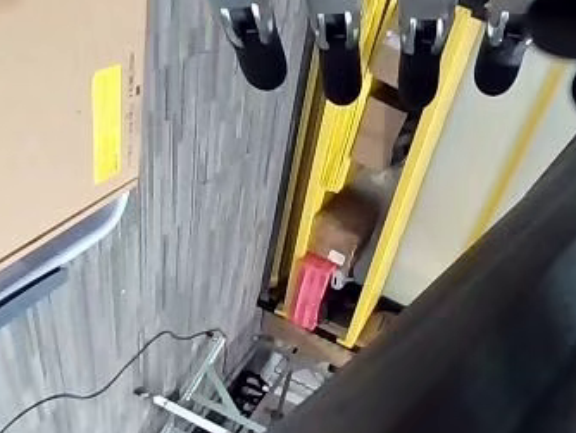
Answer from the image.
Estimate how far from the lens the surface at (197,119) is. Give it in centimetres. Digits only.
147.9
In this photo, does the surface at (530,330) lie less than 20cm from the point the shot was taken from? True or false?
True
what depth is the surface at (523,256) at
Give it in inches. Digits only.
4.9
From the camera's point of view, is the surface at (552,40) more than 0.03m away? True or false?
True
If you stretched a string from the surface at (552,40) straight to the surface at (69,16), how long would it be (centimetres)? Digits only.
37.2
